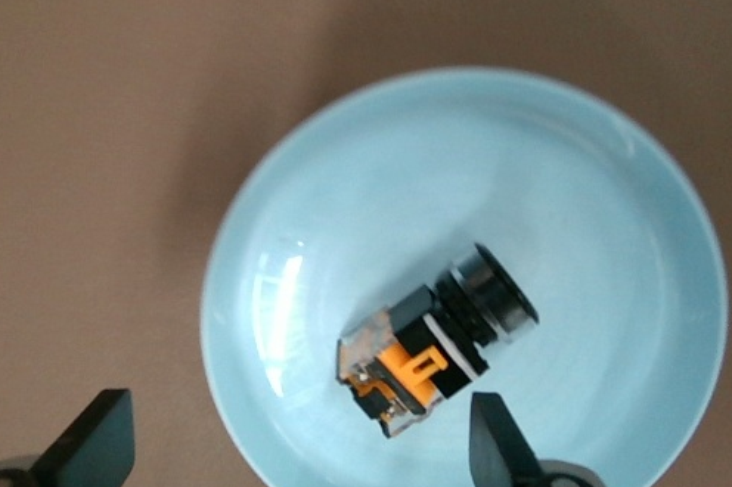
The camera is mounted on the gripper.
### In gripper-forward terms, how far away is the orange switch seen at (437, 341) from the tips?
about 0.026 m

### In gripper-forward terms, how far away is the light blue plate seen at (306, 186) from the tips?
about 0.054 m

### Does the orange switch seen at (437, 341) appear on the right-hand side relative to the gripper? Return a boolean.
true

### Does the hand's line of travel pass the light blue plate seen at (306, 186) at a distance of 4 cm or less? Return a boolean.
false

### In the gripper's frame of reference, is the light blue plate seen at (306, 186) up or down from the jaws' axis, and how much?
0.065 m up

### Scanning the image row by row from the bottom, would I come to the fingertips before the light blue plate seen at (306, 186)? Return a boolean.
true

